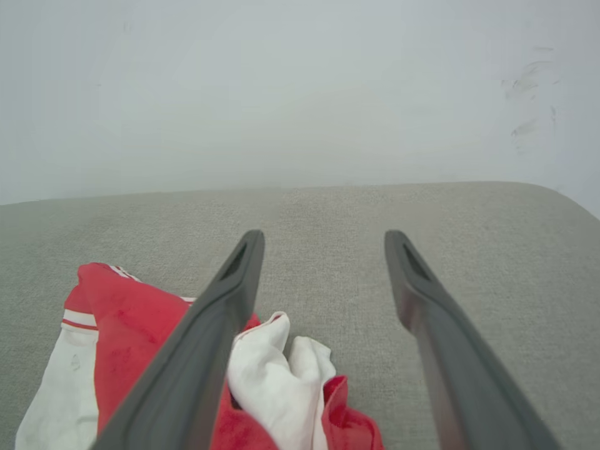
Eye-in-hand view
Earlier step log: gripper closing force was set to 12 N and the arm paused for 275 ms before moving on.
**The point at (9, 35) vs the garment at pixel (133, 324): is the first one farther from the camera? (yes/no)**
yes

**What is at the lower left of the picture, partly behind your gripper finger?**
A crumpled red and white fabric item

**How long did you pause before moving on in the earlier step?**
I paused for 275 ms.

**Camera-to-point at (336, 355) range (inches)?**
9.7

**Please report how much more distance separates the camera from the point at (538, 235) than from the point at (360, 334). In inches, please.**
3.3

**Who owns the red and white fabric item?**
I can't tell who owns it from the photo.

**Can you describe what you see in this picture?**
Two dark gripper fingers reach over a grey surface where a crumpled red and white piece of clothing or cloth lies, with a pale wall behind.

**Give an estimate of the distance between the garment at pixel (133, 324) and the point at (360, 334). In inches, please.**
7.0

